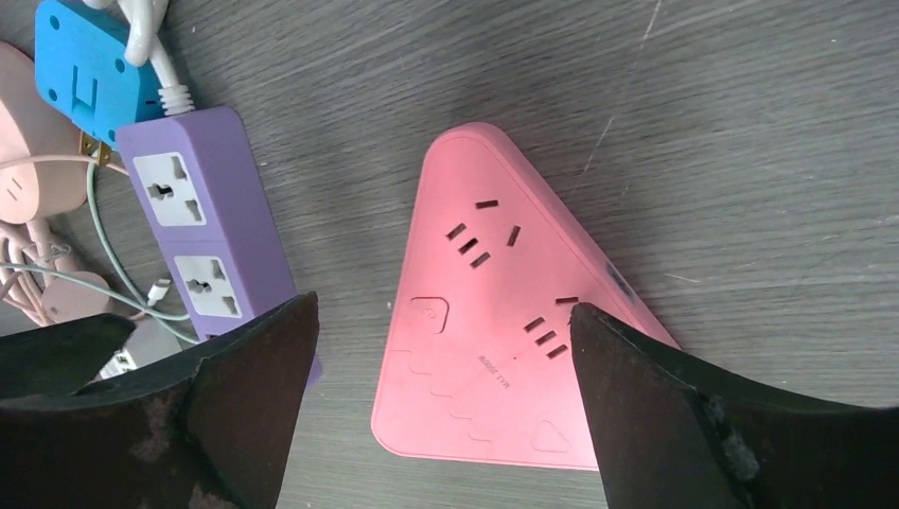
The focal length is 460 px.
the on-screen vertical direction for getting the blue plastic plug adapter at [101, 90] to the pink triangular plastic power strip at [478, 395] is down
Left/right direction to push the purple plastic power strip at [200, 137] to the pink triangular plastic power strip at [478, 395]: right.
from the camera's view, the pink triangular plastic power strip at [478, 395] is, relative to the blue plastic plug adapter, on the right.
The purple plastic power strip at [200, 137] is the target; the vertical direction the pink triangular plastic power strip at [478, 395] needs to travel in the image is up.
